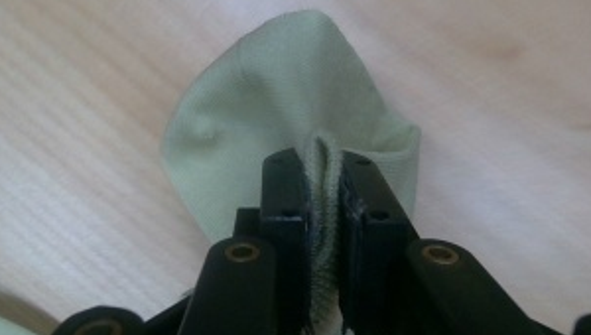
### how far away is the spot at pixel (x=62, y=225) from the camera in this shot
(Unit: millimeters) Number only.
157

### How much farther off is the spot at pixel (x=14, y=32) than the spot at pixel (x=257, y=286) in millimeters? Number only.
99

### Distance of the spot at pixel (x=97, y=125) from the lens in millimeters? Number only.
162

### Distance of the spot at pixel (x=150, y=46) from the lens in millimeters? Number only.
166

